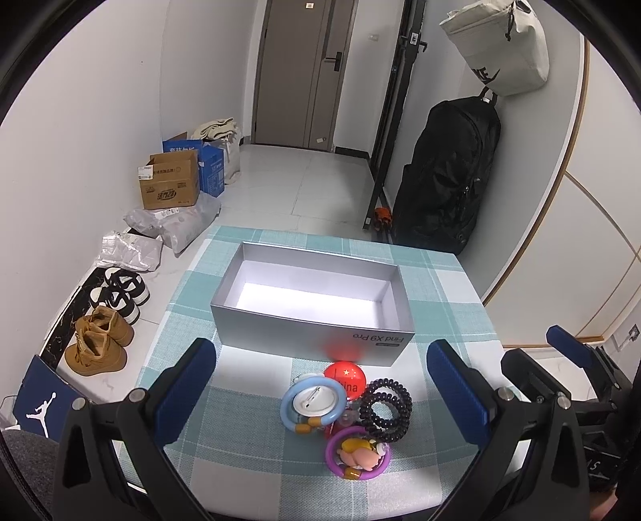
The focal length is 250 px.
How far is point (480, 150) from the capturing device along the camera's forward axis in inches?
15.20

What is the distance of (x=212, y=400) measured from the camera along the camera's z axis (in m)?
0.186

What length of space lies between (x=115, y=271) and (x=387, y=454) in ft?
3.306

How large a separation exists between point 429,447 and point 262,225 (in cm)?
113.3

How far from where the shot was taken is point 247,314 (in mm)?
194

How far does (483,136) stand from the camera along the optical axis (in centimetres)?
37.4

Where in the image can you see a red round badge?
(345, 379)

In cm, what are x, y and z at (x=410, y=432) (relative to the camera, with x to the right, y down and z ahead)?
(8.4, 14.9, 18.6)

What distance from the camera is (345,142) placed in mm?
2227

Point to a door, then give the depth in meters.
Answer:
(304, 72), 1.749 meters

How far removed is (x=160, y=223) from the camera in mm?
865

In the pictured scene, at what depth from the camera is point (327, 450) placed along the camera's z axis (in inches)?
6.35

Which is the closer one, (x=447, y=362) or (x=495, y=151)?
(x=447, y=362)

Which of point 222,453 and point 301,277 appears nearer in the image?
point 222,453

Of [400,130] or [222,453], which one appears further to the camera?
[400,130]

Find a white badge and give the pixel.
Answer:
[313,403]

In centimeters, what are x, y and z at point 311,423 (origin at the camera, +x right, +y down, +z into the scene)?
(-0.7, 11.9, 17.0)

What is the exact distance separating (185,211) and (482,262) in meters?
1.090

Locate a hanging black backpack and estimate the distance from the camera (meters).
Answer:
(444,172), 0.452 meters

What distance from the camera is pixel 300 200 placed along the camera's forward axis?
140.4 centimetres

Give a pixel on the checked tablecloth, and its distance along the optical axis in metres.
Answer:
(257, 432), 0.173 metres

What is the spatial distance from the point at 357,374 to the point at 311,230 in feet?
3.286
